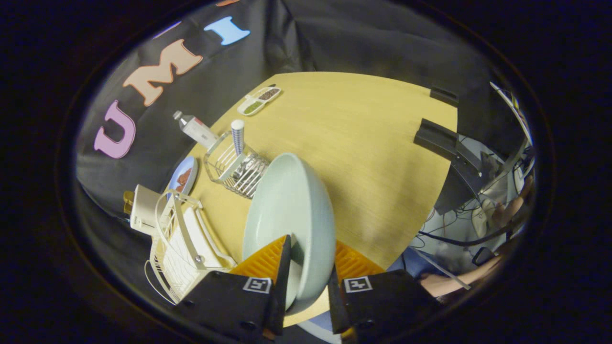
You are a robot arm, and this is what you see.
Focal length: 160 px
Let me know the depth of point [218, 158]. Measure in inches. 15.3 in
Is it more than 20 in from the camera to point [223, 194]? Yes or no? No
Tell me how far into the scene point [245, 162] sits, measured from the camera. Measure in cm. 21.1 cm
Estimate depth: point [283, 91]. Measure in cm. 43.2 cm
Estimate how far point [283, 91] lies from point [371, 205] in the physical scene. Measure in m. 0.466 m
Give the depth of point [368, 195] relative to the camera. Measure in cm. 20.2 cm
